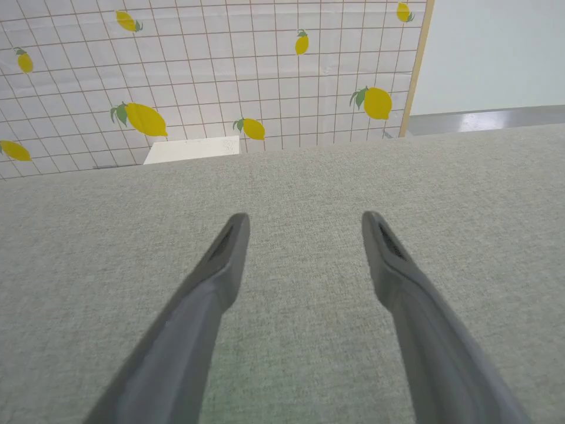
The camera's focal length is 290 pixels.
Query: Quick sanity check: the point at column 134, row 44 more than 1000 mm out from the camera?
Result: nope
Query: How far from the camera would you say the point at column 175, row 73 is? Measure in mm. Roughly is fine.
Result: 657 mm
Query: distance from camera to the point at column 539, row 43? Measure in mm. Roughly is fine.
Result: 885 mm
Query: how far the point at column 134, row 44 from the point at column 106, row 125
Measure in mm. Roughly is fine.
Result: 214 mm
